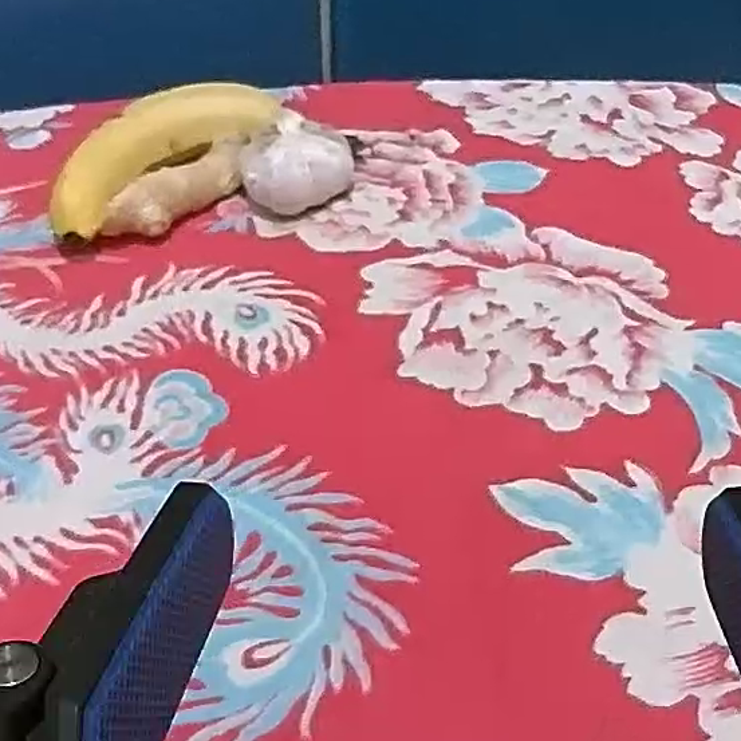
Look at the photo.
Query: Dragging the banana to the right in the image: away from the centre or toward the centre?
Result: Toward the centre.
Query: To guide a person at the camera from the banana to the garlic bulb, do I say go left or right?
Result: Right.
